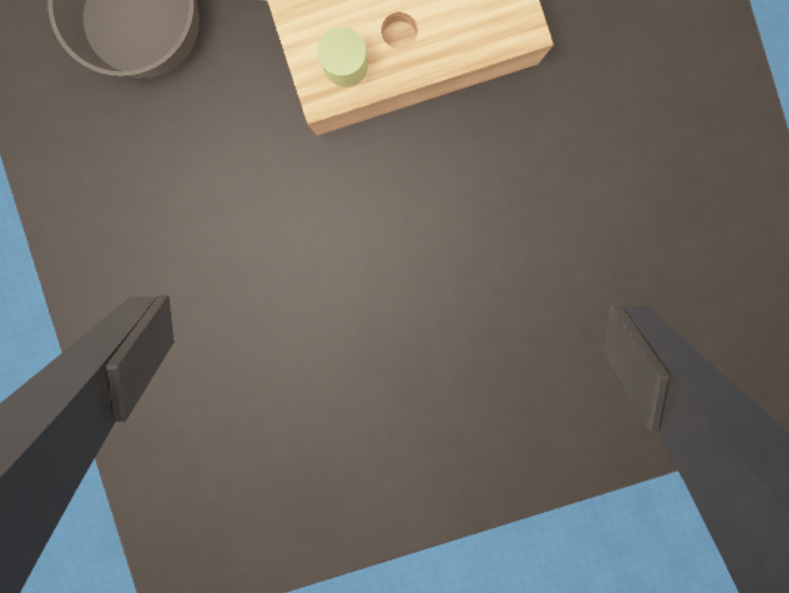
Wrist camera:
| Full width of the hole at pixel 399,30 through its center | 1 inch |
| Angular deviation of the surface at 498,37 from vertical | 90° |
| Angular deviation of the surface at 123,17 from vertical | 90° |
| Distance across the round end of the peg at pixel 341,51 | 1 inch |
